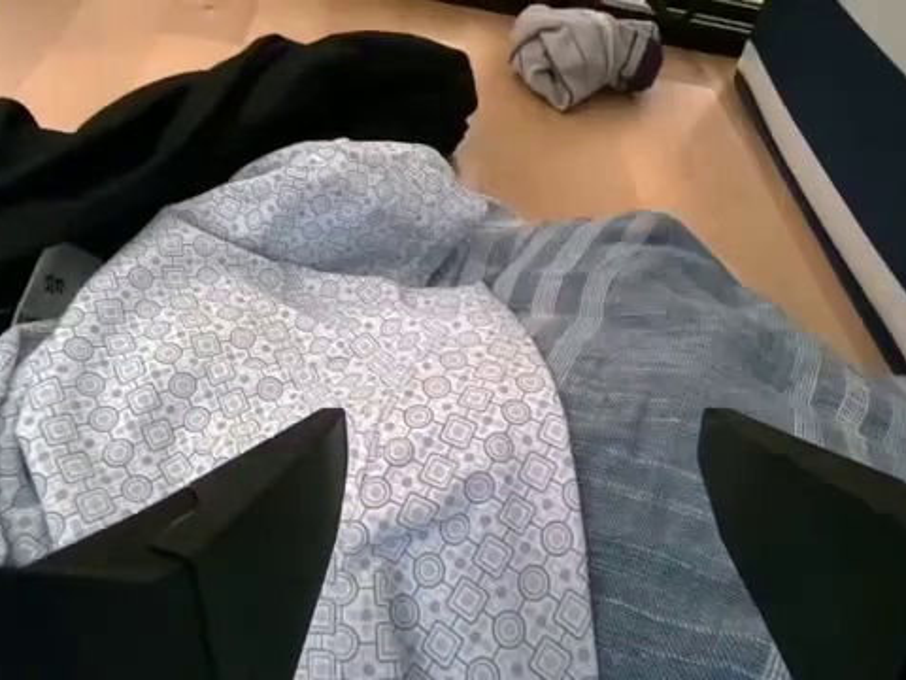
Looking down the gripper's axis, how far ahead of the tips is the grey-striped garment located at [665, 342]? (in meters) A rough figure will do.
0.07 m
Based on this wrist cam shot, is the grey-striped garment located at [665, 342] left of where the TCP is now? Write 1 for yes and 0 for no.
0
